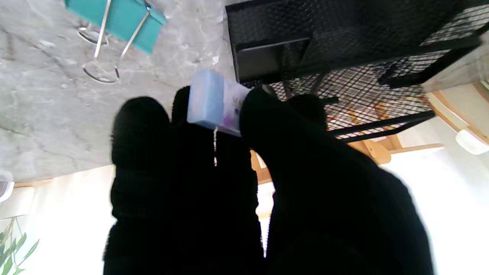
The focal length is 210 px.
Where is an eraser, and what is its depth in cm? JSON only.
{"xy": [214, 101], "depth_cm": 8.5}
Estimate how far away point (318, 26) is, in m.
0.168
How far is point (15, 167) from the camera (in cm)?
37.6
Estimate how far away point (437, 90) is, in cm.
41.3
